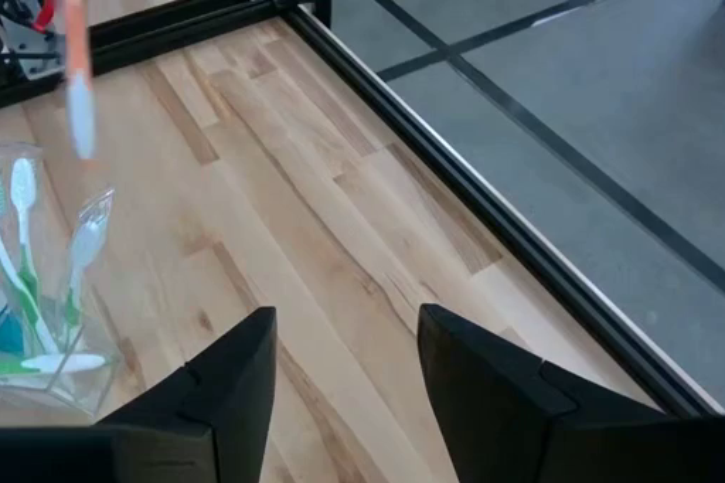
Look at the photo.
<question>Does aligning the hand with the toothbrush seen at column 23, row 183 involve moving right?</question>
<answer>no</answer>
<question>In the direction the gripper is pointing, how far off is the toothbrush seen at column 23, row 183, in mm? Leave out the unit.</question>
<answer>182</answer>
